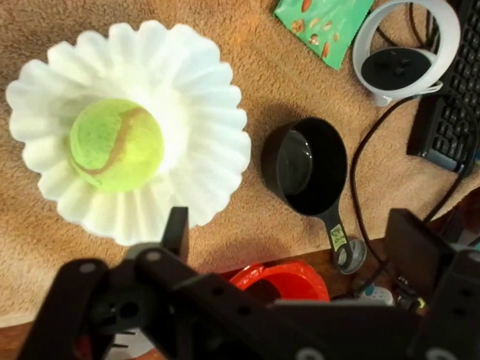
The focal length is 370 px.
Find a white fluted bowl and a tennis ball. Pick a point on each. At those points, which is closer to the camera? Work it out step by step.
White fluted bowl: at (213, 164), depth ≈ 29.4 cm
Tennis ball: at (116, 145), depth ≈ 23.5 cm
Depths: 23.5 < 29.4
Answer: tennis ball
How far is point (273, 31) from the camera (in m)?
0.335
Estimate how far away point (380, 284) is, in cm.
47.0
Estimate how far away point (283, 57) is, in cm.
34.5
